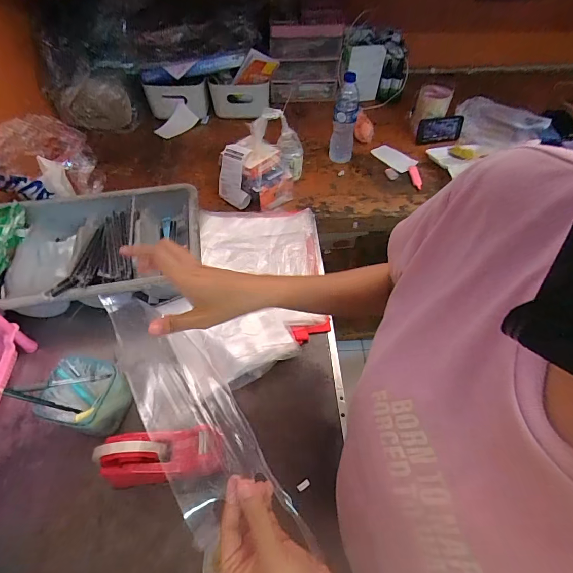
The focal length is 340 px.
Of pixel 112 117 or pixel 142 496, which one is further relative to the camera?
pixel 112 117

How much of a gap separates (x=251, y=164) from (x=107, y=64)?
71.7cm

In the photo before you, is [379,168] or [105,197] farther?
[379,168]

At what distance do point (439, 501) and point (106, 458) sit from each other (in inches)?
16.57

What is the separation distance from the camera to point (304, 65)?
3.760ft

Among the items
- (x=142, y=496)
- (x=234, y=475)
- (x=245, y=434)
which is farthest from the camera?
(x=142, y=496)

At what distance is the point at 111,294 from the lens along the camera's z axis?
64.2 cm

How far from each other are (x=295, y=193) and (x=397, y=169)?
341 millimetres

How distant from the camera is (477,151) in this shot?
1.057 meters

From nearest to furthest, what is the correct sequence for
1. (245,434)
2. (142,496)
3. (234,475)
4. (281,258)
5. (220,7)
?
(234,475) < (245,434) < (142,496) < (281,258) < (220,7)

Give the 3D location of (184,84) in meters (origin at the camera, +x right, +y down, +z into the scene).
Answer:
(-0.307, -0.607, 1.036)

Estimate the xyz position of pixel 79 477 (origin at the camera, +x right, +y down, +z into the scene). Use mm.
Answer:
(-317, 292, 527)

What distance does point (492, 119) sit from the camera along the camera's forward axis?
1.120 meters

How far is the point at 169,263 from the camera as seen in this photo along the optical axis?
331 mm

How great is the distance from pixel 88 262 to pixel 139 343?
7.14 inches

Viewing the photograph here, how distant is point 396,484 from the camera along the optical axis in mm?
252

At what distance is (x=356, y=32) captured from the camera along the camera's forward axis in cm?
112.8

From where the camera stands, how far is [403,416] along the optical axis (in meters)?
0.259

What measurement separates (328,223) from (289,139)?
241mm

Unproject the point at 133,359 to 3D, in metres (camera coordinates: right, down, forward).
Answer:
(-0.299, 0.143, 0.672)

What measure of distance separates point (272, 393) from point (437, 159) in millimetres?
841

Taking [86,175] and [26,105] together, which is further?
[26,105]

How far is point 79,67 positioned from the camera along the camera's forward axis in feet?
3.719
